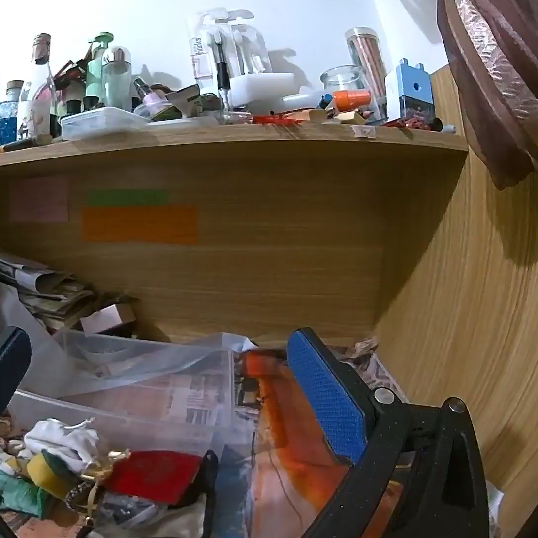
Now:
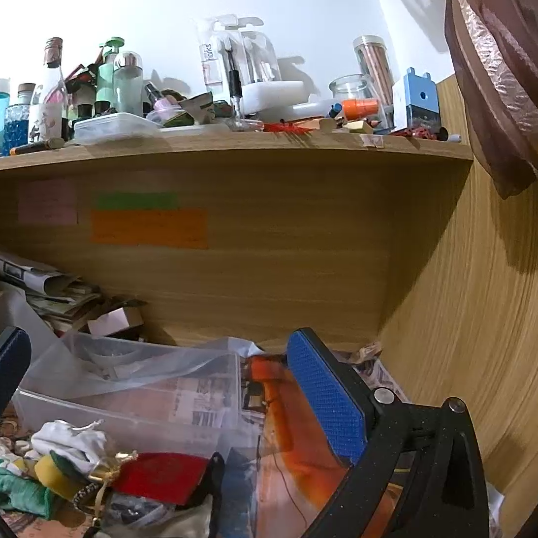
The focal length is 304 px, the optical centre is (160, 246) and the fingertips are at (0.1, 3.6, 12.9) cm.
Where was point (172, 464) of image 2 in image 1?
[164, 463]
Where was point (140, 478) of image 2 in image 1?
[132, 476]
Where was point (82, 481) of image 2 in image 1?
[74, 480]
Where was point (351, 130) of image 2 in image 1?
[342, 121]
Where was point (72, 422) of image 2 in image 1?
[64, 420]
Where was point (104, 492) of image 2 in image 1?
[96, 491]
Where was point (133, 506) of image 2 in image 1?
[125, 505]
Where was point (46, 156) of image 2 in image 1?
[33, 152]
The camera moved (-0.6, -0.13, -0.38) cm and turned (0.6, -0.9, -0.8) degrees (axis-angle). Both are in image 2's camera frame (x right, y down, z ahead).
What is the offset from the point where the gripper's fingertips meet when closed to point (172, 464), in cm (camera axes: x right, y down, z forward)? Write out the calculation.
In image 1: (164, 463)
Lens distortion: too large to triangulate
Depth ≈ 22.6 cm
Right of the camera ≈ 1.1 cm
Down from the camera ≈ 20.1 cm
Offset = (right, down, depth) − fingertips = (1.1, 20.1, 22.6) − (0.1, 3.6, 12.9) = (1.0, 16.5, 9.7) cm
Between the fingers? no
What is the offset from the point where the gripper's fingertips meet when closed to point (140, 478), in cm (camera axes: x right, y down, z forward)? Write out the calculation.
In image 1: (132, 476)
Lens distortion: too large to triangulate
Depth ≈ 20.6 cm
Right of the camera ≈ -1.7 cm
Down from the camera ≈ 20.0 cm
Offset = (right, down, depth) − fingertips = (-1.7, 20.0, 20.6) − (0.1, 3.6, 12.9) = (-1.8, 16.4, 7.7) cm
Between the fingers? no
